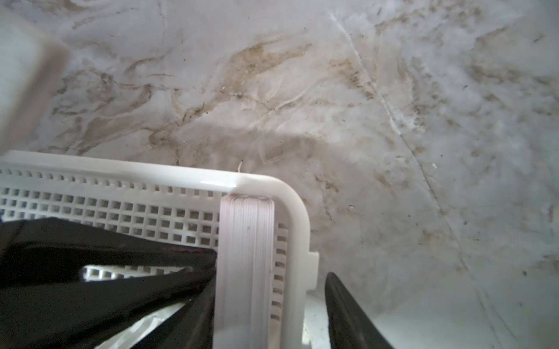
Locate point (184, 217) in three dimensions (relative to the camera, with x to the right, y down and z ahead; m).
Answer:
(-0.058, 0.026, 0.124)

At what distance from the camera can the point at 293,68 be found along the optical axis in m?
0.13

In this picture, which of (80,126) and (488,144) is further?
(80,126)

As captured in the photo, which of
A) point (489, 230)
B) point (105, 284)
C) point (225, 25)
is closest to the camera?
point (105, 284)

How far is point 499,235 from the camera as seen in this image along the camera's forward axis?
0.359ft

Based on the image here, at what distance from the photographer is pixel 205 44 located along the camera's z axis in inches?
5.49

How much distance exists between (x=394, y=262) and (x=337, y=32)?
13.9 centimetres

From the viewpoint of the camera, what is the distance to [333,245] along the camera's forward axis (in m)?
0.12

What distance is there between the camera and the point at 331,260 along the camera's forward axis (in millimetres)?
120

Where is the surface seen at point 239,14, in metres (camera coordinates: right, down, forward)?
(-0.025, -0.105, 0.138)

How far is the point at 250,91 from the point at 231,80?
0.02 metres

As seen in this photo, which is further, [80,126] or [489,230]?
[80,126]

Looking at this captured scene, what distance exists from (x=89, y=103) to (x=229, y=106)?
0.11 metres

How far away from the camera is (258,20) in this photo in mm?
135

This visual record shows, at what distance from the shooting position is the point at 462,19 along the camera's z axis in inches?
4.68

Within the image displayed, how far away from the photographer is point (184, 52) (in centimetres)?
14.1

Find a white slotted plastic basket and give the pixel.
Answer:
[151, 169]

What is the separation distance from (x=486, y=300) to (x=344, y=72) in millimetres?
147
